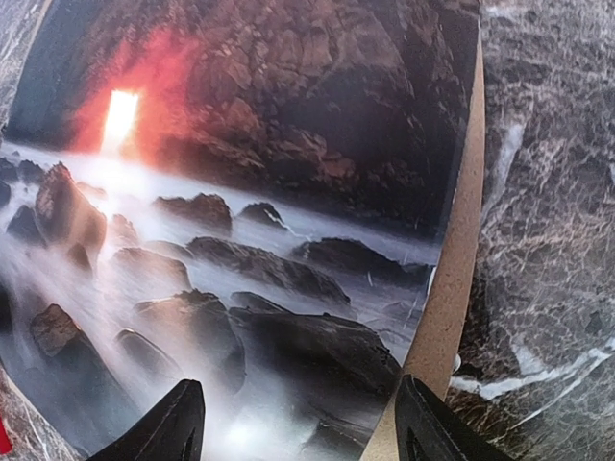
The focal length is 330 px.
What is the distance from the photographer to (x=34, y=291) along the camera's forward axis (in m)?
0.159

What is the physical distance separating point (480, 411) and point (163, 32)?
0.211 meters

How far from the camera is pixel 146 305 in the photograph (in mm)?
129

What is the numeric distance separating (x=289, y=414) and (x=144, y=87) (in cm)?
15.3

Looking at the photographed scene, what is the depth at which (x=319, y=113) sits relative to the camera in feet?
0.357

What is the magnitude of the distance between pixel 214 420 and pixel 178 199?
0.302 feet

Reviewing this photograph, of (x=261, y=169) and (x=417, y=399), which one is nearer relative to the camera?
(x=417, y=399)

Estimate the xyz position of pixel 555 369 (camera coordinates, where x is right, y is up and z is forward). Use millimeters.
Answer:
(93, -50, 86)

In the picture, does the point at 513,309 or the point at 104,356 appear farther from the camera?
the point at 104,356

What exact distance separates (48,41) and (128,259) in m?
0.192

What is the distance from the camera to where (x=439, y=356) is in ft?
0.322

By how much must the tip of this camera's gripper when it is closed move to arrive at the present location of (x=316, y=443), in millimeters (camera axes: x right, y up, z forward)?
(6, -27, 12)

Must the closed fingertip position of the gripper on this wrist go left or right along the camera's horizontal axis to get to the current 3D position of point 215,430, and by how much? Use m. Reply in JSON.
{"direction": "left", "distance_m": 0.035}

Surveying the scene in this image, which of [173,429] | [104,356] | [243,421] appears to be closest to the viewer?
[173,429]

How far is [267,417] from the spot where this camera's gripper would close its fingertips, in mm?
28

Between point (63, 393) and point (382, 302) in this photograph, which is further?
point (63, 393)

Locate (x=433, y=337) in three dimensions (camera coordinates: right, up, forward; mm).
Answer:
(44, -35, 98)

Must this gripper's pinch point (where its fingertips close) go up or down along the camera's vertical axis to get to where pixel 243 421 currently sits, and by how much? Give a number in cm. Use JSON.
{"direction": "down", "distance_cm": 2.3}

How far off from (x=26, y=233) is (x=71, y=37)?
13.2 cm

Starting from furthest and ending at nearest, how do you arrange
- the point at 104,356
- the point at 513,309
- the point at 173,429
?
the point at 104,356 > the point at 513,309 > the point at 173,429

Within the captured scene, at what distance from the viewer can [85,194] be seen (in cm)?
14.3

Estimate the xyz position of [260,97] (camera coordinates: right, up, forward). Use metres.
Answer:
(-0.014, 0.050, 0.115)

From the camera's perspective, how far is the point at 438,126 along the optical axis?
0.099 m

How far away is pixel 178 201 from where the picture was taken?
12.4 centimetres

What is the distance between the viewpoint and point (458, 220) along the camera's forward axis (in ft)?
0.319

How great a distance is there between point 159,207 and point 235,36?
78 mm

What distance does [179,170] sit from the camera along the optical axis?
12.5cm
